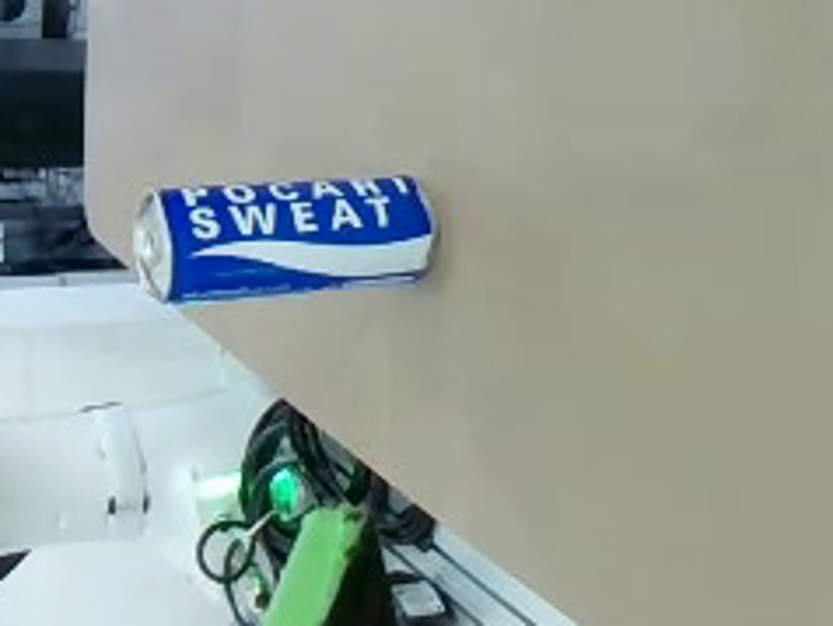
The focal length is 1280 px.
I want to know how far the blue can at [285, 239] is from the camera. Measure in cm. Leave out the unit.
50.6
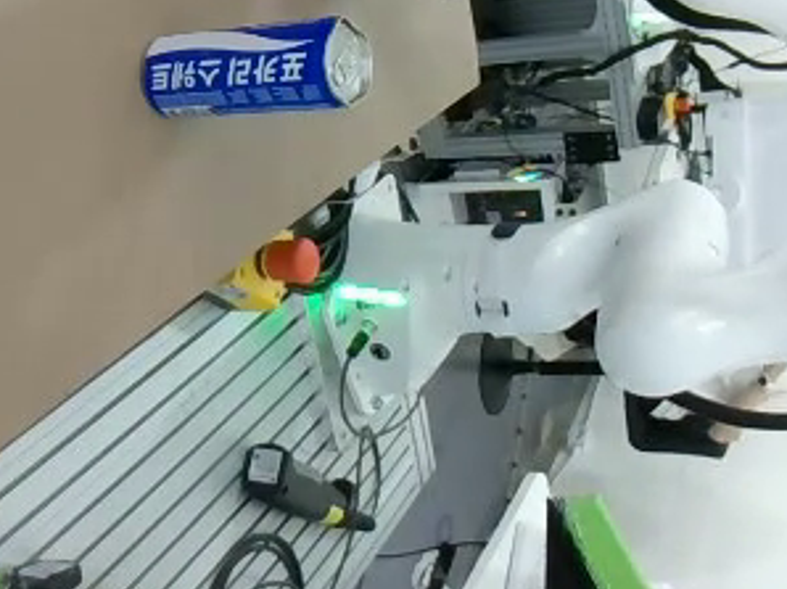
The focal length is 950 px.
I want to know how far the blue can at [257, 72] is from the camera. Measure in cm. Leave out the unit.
52.7
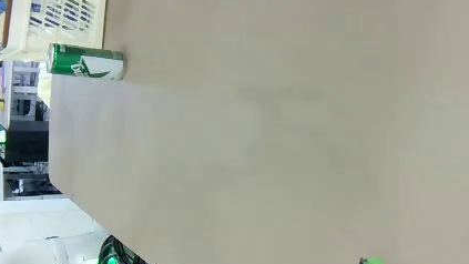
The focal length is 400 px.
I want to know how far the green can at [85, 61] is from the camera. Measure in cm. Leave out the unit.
60.2
